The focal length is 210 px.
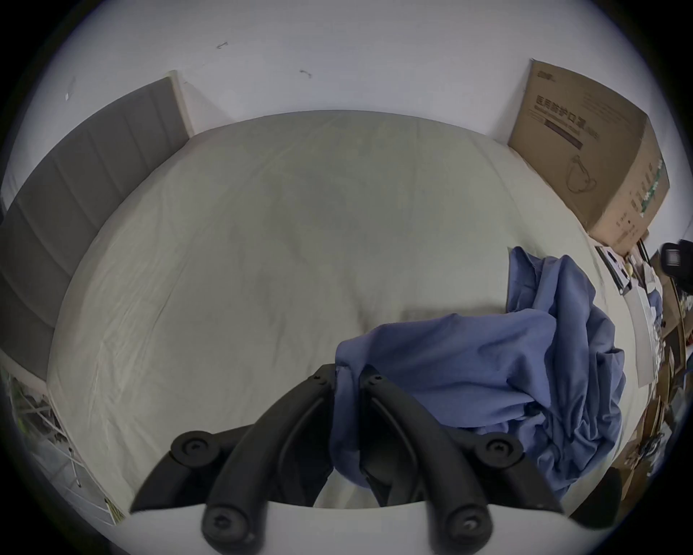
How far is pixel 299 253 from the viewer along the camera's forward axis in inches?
8.54

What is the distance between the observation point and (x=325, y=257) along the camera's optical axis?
0.706 feet

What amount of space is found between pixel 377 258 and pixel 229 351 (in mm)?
173

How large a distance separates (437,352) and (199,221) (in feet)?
1.131

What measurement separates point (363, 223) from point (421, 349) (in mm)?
165

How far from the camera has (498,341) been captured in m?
0.139

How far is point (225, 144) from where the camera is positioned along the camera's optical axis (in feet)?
1.482

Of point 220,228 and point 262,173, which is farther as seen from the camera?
point 262,173

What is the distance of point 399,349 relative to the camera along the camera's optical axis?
133 millimetres

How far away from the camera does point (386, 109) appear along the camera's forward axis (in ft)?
2.079

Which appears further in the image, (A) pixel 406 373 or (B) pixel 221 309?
(B) pixel 221 309

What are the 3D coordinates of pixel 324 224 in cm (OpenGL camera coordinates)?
(-2.7, 6.5, -24.3)

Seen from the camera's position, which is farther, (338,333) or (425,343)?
(338,333)

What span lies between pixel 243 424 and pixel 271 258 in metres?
0.165

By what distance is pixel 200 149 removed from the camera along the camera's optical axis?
0.462m

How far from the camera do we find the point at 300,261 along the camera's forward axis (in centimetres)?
21.2

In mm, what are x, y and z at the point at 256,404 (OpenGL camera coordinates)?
(-73, -102, -136)

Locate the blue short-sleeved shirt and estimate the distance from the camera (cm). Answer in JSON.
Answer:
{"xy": [497, 379], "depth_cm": 12.9}
